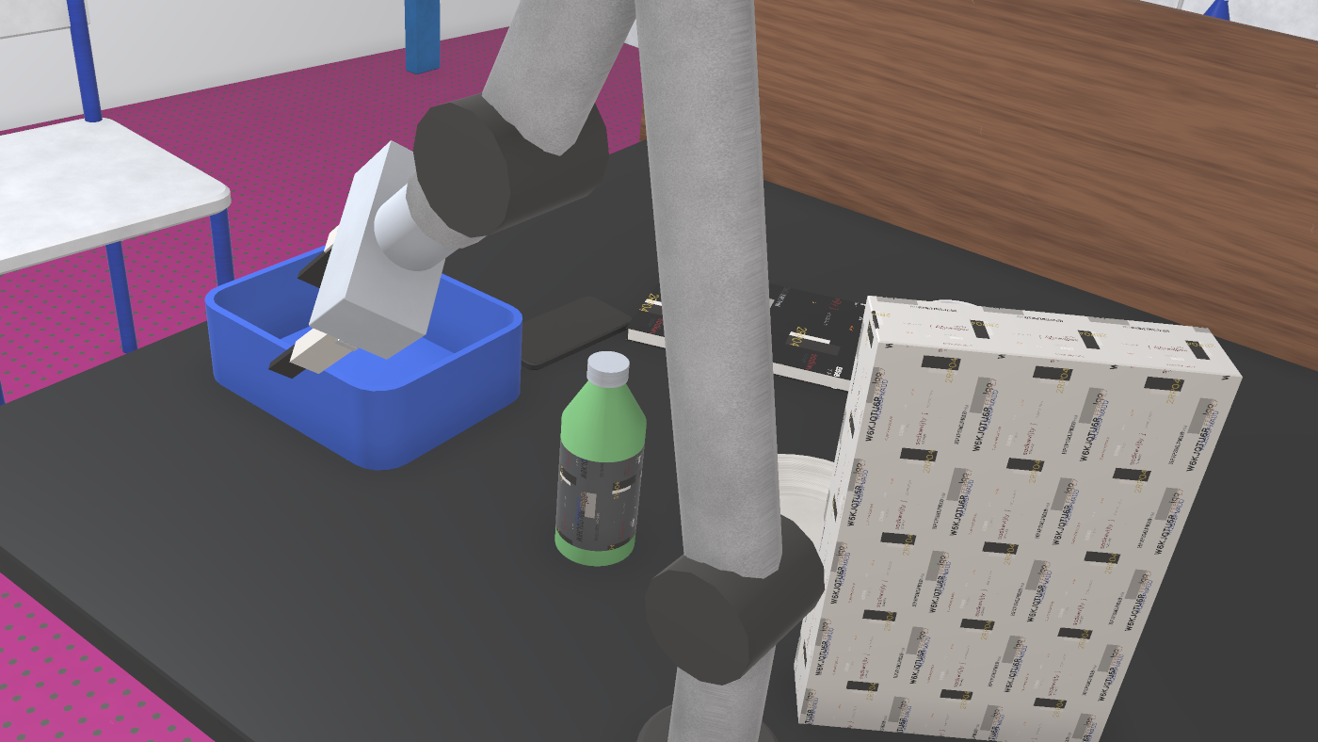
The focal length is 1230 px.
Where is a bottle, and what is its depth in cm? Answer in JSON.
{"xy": [600, 466], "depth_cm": 89.2}
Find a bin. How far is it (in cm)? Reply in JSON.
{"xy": [350, 405], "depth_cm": 99.4}
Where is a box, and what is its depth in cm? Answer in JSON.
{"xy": [1003, 517], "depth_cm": 72.7}
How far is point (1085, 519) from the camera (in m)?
0.725
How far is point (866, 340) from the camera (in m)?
0.704
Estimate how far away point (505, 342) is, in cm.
107.9
